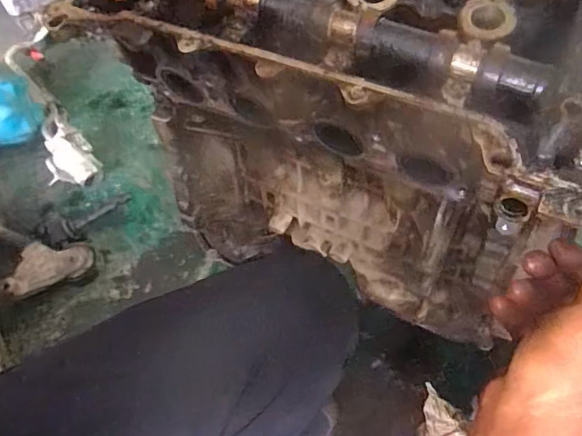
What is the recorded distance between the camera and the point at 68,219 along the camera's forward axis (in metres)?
0.919

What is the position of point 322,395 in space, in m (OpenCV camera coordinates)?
(0.047, 0.251, 0.702)

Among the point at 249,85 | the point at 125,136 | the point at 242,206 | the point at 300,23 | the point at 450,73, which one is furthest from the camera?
the point at 125,136

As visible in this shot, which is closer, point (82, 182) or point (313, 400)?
point (313, 400)

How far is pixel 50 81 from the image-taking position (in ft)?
3.968

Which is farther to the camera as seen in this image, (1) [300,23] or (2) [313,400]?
(2) [313,400]

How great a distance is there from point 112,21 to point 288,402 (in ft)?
1.768

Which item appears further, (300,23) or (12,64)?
(12,64)

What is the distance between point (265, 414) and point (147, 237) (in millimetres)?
383

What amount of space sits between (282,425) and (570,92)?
582 millimetres

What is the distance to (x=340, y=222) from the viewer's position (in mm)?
595

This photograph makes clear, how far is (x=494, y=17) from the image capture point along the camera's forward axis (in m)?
0.328

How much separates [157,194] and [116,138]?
20.2 centimetres

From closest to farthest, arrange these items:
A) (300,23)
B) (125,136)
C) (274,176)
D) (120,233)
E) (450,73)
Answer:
(450,73) → (300,23) → (274,176) → (120,233) → (125,136)

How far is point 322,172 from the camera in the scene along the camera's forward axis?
0.504m

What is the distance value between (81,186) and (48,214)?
7.6cm

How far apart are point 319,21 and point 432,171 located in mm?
146

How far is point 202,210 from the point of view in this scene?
66.8 cm

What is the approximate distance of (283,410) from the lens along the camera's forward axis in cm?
70.1

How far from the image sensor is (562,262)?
288mm

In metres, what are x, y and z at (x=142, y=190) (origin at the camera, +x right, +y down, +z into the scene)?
(-0.277, -0.055, 0.949)

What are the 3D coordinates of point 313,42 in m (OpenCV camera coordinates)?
(0.017, -0.127, 0.341)

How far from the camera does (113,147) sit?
1037 mm
